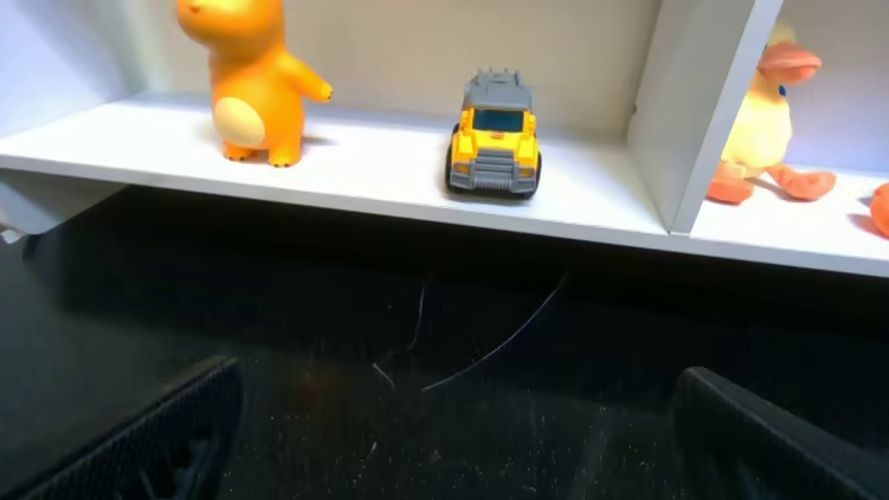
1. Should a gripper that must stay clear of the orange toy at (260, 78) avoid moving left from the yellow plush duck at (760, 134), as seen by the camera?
yes
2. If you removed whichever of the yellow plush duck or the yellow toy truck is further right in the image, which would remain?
the yellow toy truck
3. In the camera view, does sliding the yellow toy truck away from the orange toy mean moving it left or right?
right
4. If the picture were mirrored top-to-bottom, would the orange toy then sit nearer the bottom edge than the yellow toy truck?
yes
